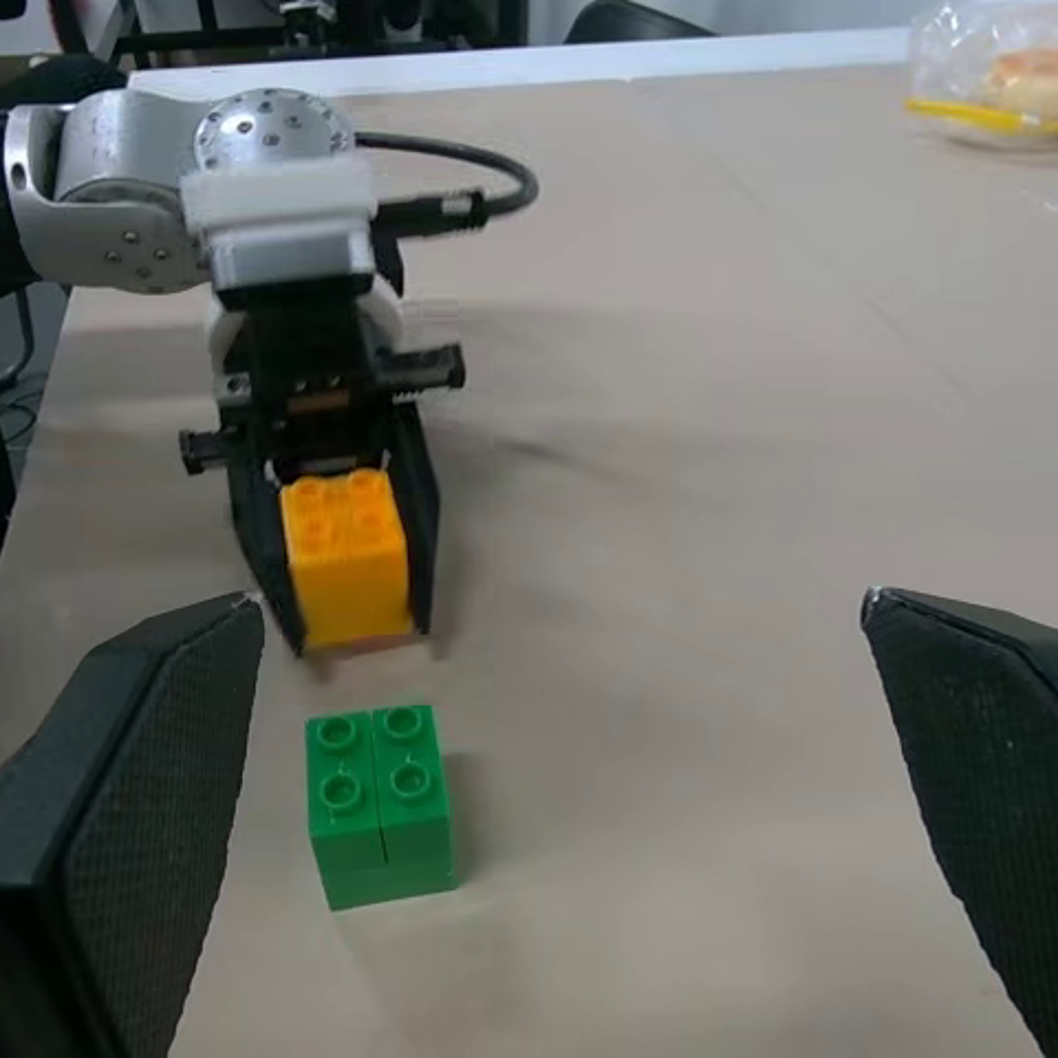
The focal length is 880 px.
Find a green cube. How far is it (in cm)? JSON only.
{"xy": [344, 821], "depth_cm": 17.8}
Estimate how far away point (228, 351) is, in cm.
26.3
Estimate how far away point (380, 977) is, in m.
0.19
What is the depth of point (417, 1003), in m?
0.19
